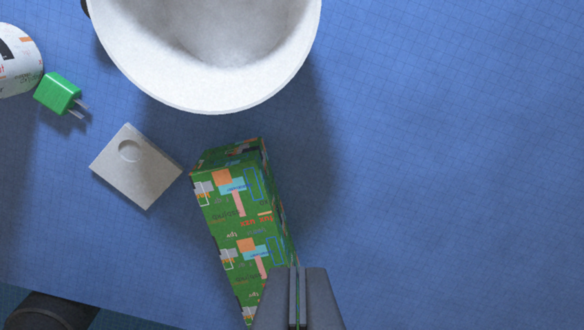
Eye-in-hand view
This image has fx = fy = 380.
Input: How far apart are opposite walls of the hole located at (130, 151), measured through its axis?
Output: 2.5 centimetres
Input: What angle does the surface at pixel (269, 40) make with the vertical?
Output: 90 degrees
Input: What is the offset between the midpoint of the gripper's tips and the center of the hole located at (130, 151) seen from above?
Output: 18.1 centimetres
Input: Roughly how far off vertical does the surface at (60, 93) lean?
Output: 89 degrees
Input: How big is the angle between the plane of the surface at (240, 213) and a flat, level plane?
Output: 0 degrees
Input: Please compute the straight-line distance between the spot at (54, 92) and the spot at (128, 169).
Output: 10.0 centimetres
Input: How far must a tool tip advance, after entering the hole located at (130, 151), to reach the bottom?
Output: 0.5 centimetres
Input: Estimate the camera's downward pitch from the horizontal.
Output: 68 degrees
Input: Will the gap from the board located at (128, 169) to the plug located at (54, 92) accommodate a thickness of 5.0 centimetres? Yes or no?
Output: No
